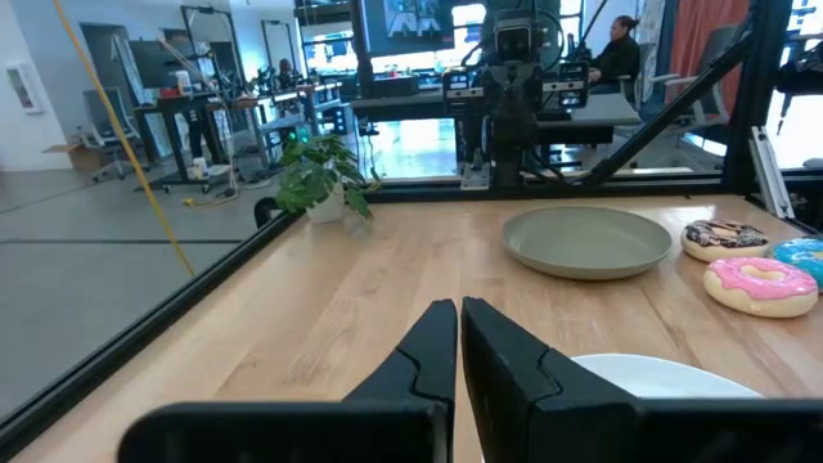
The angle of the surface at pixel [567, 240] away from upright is 84°.
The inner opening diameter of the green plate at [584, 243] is 7.2 in.
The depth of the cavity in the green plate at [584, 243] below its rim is 0.9 in.
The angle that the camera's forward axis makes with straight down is 68°.
